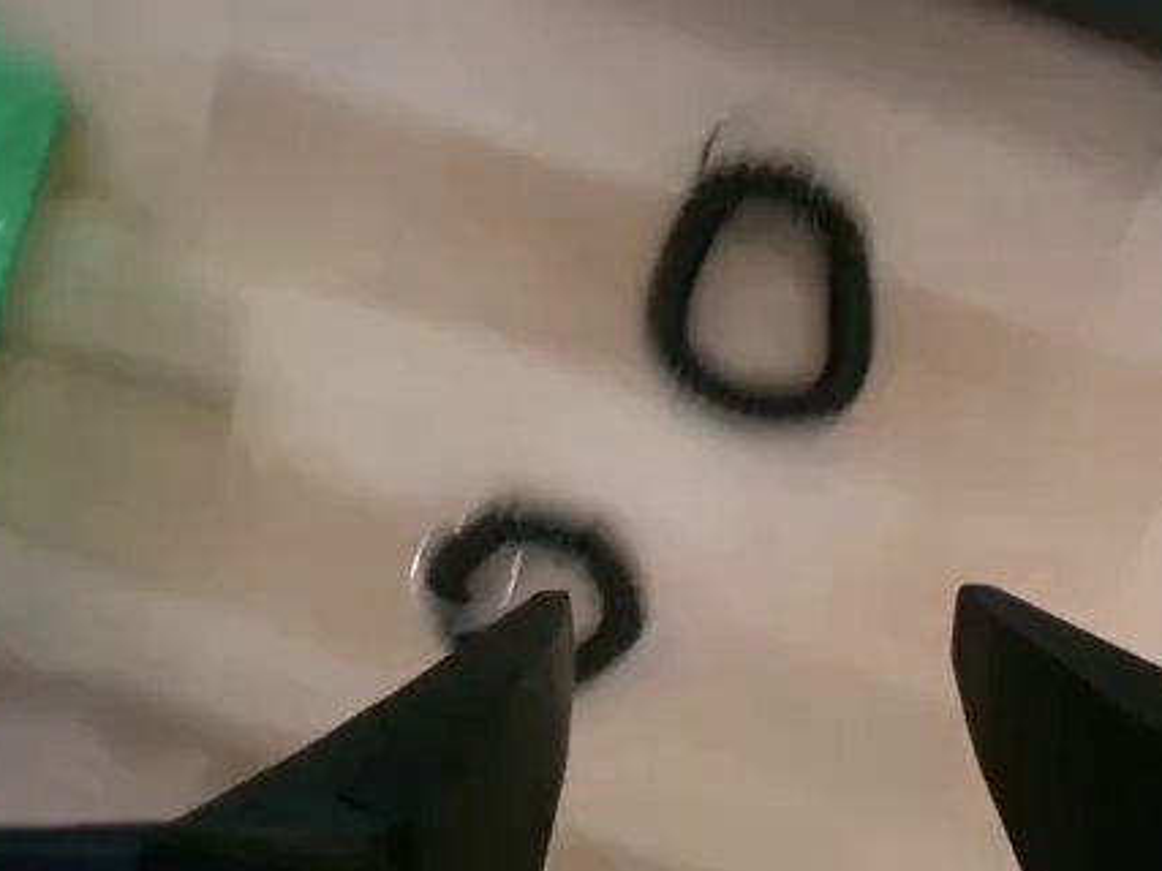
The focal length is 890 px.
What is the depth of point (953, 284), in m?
0.190
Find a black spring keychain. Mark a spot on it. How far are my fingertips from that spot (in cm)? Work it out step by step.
Where the fingertips would meet: pixel (786, 642), depth ~ 10.9 cm
Black spring keychain: pixel (752, 178), depth ~ 18.4 cm
Forward = object depth - fingertip depth = 18.4 - 10.9 = 7.5 cm
Right of the fingertips ~ 0.0 cm
Down from the fingertips ~ -8.4 cm
Distance = sqrt(forward**2 + right**2 + down**2) = sqrt(7.5**2 + 0.0**2 + (-8.4)**2) = 11.3 cm
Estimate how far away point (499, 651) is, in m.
0.084
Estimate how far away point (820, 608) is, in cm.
21.5
